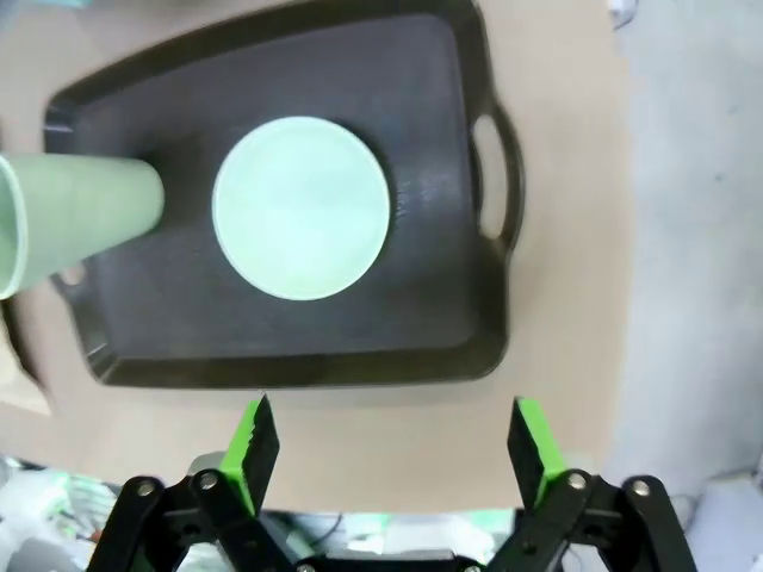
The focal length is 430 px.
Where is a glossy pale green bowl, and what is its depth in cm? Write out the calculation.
Location: (301, 197)
Endpoints: (301, 117), (301, 299)
Size in the image = 299 − 117 = 182 px
Real size ≈ 11.5 cm
Depth = focal length × real size / size in the image = 430 × 11.5 / 182 = 27.2 cm
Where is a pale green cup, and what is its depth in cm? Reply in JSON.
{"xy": [69, 207], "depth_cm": 20.3}
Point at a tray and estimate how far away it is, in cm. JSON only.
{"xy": [165, 315], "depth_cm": 35.4}
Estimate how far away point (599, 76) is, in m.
0.268
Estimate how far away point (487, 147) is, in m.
0.284
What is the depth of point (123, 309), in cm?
35.7
